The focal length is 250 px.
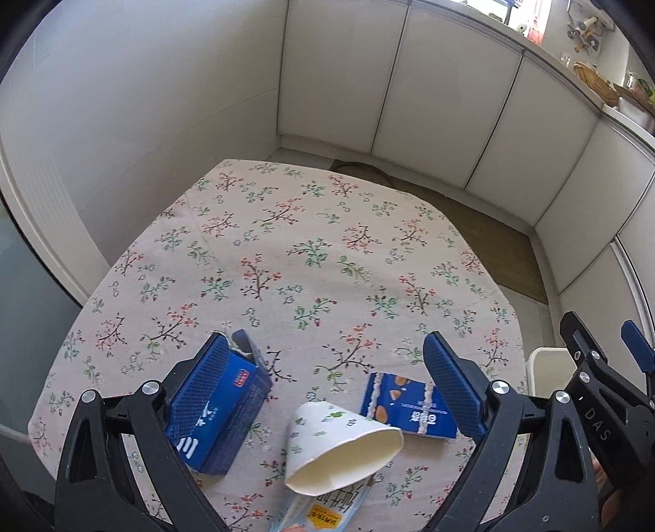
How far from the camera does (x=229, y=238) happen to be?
1.047 ft

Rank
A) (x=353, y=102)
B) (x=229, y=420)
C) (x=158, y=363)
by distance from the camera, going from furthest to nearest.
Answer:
1. (x=353, y=102)
2. (x=158, y=363)
3. (x=229, y=420)

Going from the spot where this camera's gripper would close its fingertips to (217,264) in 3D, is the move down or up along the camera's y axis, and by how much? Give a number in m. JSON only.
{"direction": "up", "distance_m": 0.039}

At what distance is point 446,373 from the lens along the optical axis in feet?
0.280

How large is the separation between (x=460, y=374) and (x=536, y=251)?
1177 millimetres

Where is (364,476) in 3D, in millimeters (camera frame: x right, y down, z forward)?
(28, 153, 137)

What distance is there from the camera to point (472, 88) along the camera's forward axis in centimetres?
57.2

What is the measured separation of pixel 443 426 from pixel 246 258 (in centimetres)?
29.8

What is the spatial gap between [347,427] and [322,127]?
3.209 ft

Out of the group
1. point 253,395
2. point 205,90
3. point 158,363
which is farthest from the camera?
point 205,90

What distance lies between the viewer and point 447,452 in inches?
7.63

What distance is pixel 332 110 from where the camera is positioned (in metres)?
0.807

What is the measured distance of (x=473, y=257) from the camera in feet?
1.252

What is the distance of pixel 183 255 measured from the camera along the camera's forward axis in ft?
0.978

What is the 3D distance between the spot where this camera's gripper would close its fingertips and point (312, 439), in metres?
0.089

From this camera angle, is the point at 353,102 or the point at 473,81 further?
the point at 353,102

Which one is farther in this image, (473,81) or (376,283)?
(473,81)

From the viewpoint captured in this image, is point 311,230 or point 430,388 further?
point 311,230

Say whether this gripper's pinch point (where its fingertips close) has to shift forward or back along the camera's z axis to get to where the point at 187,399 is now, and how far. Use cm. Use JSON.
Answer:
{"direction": "back", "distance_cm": 6.2}

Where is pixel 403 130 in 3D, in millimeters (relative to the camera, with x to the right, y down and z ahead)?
(276, -495, 786)

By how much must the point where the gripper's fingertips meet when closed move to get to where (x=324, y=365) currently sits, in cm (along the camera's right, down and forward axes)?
(-0.2, 6.5, 11.6)

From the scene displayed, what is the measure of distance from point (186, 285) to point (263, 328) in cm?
11.3

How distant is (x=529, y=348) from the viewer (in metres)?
0.573

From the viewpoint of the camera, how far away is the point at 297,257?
316 mm

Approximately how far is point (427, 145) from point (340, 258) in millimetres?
736

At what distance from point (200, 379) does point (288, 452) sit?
12.3cm

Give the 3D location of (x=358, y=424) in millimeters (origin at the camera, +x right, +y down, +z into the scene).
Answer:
(23, 114, 158)
